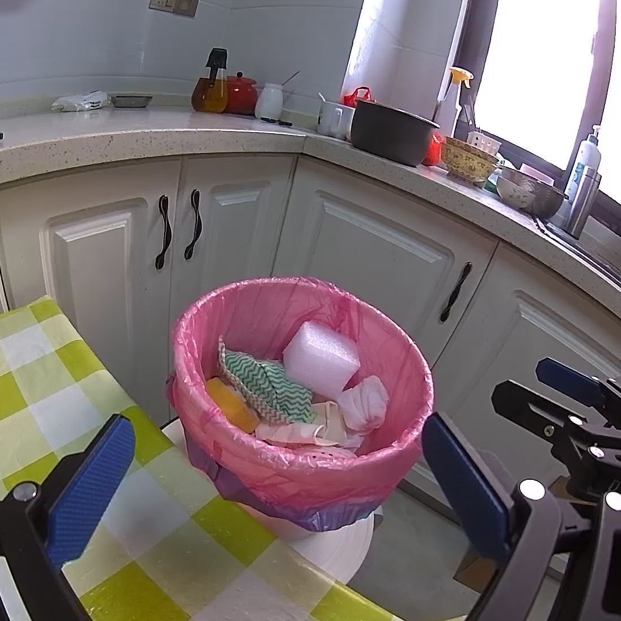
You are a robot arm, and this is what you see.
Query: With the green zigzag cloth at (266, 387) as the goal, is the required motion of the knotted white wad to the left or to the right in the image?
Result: left
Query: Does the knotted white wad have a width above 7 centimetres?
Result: No.
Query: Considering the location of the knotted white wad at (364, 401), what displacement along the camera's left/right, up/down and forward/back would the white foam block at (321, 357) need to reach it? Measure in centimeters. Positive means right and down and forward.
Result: (4.8, 4.9, 0.8)
